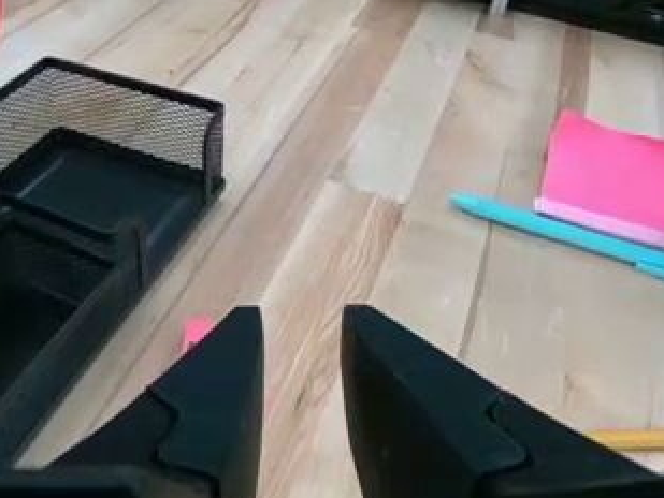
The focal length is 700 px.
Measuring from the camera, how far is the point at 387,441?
0.276ft

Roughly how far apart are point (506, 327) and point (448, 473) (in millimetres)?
266

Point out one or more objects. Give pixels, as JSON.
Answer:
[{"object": "black mesh organizer", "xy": [48, 235]}]

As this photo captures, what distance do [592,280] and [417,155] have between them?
118 millimetres

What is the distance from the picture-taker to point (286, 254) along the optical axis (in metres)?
0.335

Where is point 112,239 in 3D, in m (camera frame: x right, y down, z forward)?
(-0.084, -0.004, 0.259)

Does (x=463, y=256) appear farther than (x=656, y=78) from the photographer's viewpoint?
No

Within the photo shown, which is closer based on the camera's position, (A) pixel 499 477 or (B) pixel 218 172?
(A) pixel 499 477

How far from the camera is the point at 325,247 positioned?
0.344 metres

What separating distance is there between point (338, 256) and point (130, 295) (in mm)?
105

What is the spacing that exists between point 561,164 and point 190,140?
212mm

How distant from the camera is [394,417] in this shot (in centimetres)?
8.1

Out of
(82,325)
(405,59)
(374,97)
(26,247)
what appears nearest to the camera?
(82,325)

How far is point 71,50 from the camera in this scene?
444 millimetres

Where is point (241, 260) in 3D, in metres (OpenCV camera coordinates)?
(-0.043, 0.005, 0.328)

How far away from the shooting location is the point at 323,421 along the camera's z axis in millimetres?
271

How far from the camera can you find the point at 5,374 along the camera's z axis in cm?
25.5

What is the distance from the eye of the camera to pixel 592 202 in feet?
1.301
